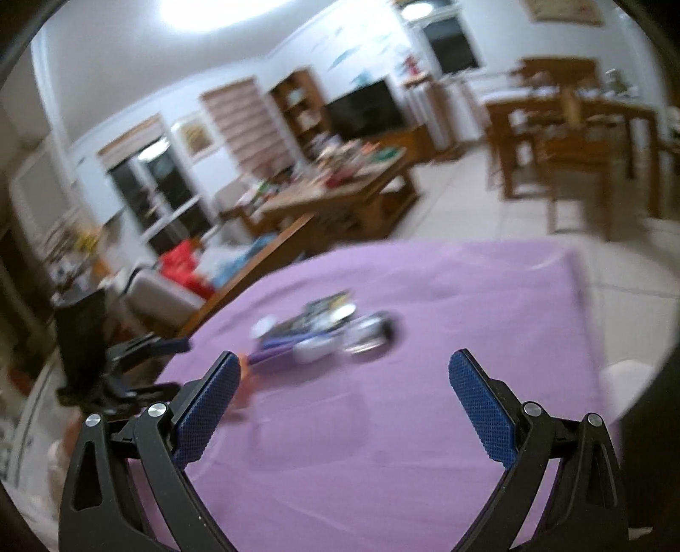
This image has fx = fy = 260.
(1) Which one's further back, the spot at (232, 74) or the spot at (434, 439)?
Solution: That would be the spot at (232, 74).
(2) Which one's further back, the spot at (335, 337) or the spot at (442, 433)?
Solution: That would be the spot at (335, 337).
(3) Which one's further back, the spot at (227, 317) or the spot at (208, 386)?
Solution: That would be the spot at (227, 317).
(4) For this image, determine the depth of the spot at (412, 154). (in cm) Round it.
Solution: Approximately 307 centimeters.
